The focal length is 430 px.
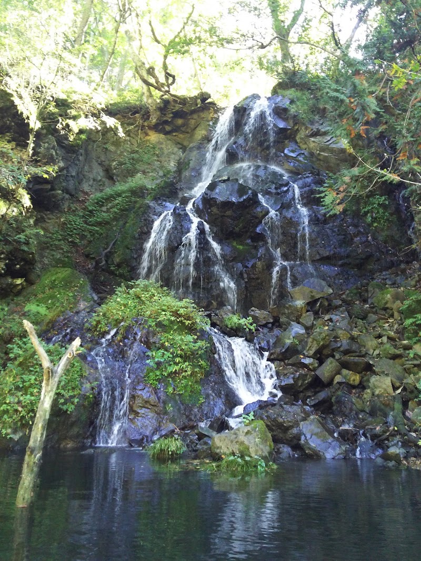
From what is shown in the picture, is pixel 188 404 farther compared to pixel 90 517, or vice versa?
pixel 188 404

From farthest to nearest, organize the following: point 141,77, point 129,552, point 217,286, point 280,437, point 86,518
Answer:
point 141,77
point 217,286
point 280,437
point 86,518
point 129,552

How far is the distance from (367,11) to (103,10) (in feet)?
58.5

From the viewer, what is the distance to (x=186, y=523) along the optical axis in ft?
13.8

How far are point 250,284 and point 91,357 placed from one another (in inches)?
258

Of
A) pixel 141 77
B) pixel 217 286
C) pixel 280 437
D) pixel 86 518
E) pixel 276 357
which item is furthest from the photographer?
pixel 141 77

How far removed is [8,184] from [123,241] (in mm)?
4845

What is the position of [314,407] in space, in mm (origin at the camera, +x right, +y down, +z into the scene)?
(2427, 2974, 10031)

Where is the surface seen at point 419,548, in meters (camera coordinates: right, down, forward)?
(1.81, 2.31, 3.71)

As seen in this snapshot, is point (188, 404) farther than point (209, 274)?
No

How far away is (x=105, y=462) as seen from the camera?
7.34 meters

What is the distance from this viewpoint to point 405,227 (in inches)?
645

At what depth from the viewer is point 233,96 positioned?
26969mm

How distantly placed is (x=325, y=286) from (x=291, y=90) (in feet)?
35.8

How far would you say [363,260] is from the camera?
1580 centimetres

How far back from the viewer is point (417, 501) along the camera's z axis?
5199 mm

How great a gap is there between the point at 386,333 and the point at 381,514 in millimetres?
7972

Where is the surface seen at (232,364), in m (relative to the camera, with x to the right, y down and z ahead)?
(0.59, 2.22, 11.40)

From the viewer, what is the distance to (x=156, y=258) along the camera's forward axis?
15.4 meters

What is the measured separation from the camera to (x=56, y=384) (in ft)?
14.3

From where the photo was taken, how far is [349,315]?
13.3 metres

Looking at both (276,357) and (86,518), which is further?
(276,357)

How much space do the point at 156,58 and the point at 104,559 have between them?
83.8ft
